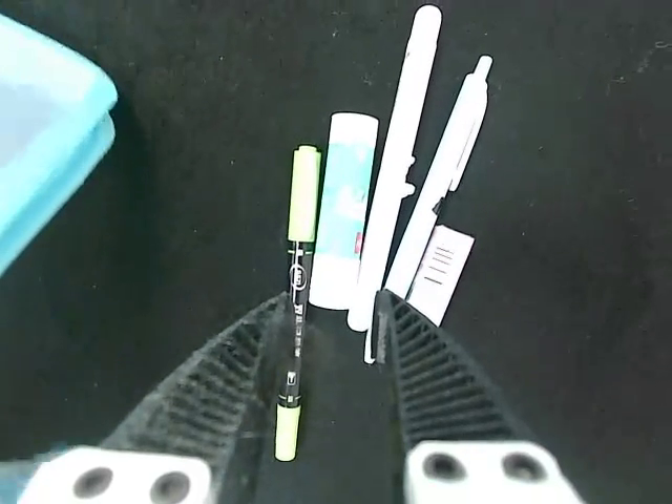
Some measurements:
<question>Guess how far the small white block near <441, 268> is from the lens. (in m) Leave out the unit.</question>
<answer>0.219</answer>
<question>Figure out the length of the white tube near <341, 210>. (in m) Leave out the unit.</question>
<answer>0.083</answer>
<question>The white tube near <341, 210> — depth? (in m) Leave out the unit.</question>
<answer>0.199</answer>
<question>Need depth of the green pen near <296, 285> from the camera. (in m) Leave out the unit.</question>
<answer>0.207</answer>
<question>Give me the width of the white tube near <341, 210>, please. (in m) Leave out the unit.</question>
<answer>0.020</answer>
